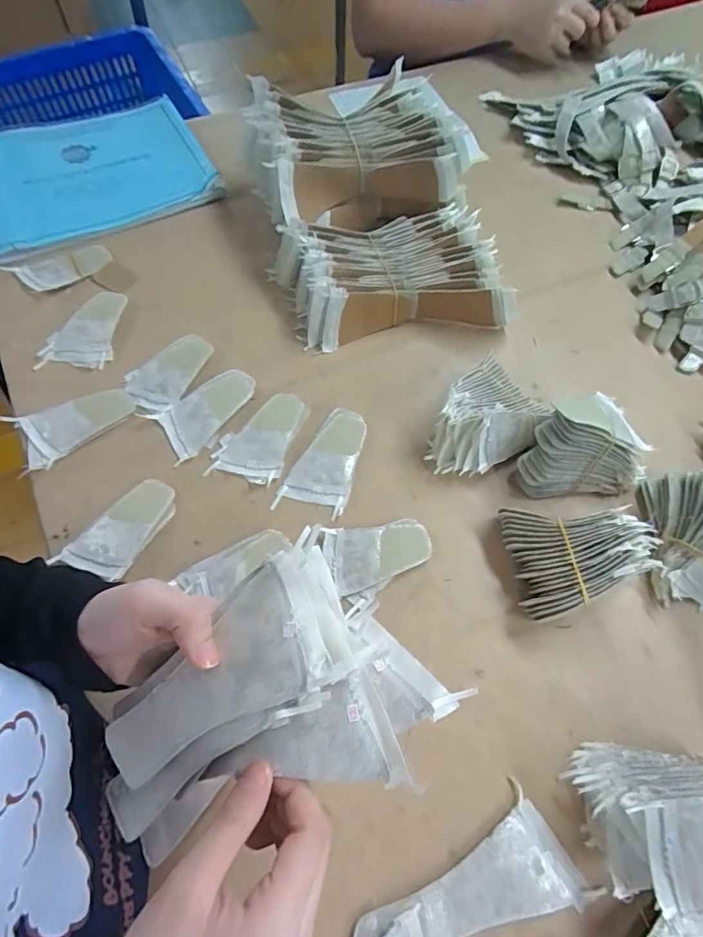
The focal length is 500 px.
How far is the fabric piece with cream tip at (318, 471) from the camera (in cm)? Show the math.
Edge pixels: (359, 415), (270, 510)
Actual span: about 12.3 cm
Span in pixels = sqrt((359 - 270)^2 + (510 - 415)^2) = 130 px
Depth = focal length * actual span / span in pixels = 500 * 12.3 / 130 = 47.3 cm
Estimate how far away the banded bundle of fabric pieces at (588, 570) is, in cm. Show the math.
Edge pixels: (502, 542), (660, 542)
Actual span: about 13.2 cm
Span in pixels = 660 - 502 = 158 px
Depth = focal length * actual span / span in pixels = 500 * 13.2 / 158 = 41.8 cm
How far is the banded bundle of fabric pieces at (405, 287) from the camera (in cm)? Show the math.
Edge pixels: (272, 279), (497, 248)
Actual span: about 24.8 cm
Span in pixels = sqrt((497 - 272)^2 + (279 - 248)^2) = 227 px
Depth = focal length * actual span / span in pixels = 500 * 24.8 / 227 = 54.6 cm
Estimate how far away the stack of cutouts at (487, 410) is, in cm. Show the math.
Edge pixels: (515, 384), (436, 474)
Actual span: about 11.1 cm
Span in pixels = sqrt((515 - 436)^2 + (474 - 384)^2) = 120 px
Depth = focal length * actual span / span in pixels = 500 * 11.1 / 120 = 46.2 cm
